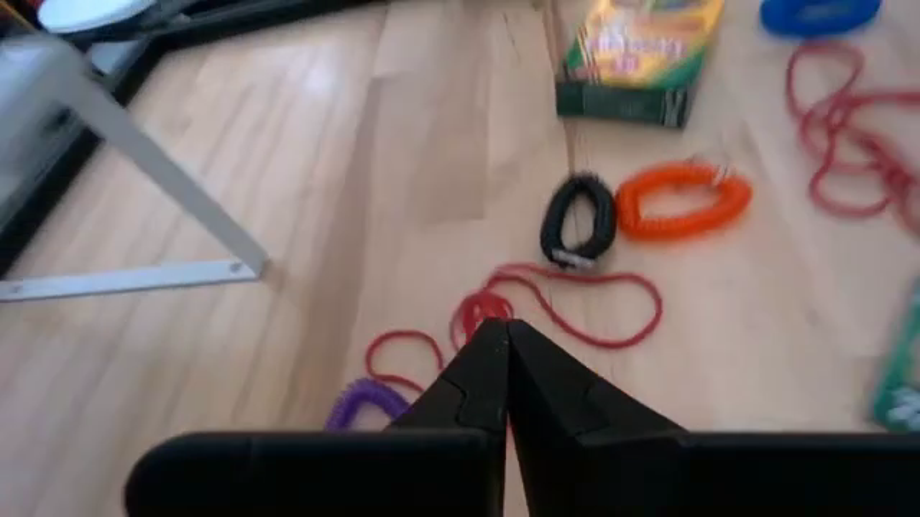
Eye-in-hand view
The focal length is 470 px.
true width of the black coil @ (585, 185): 3.3 centimeters
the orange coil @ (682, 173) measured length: 5.8 centimeters
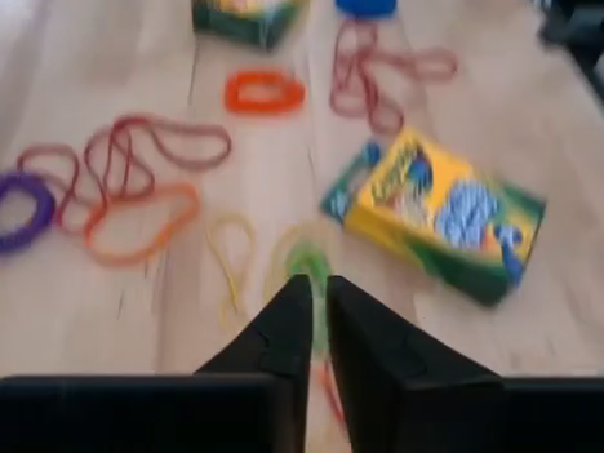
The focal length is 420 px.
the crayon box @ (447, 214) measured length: 11.9 centimeters
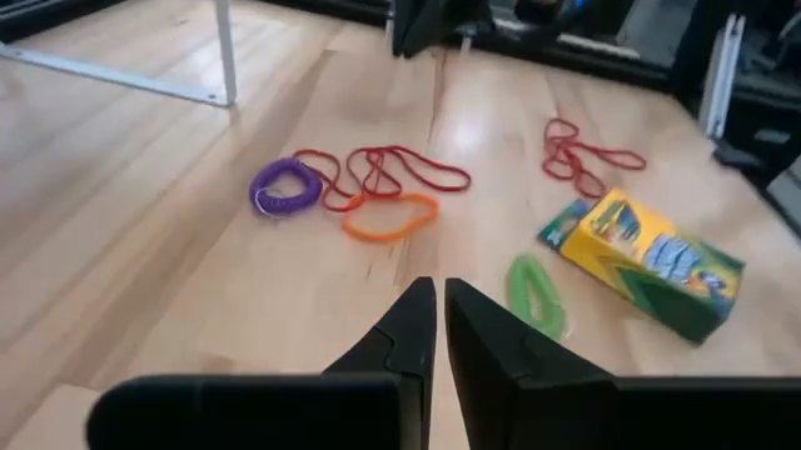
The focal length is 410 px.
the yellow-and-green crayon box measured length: 12.5 centimeters
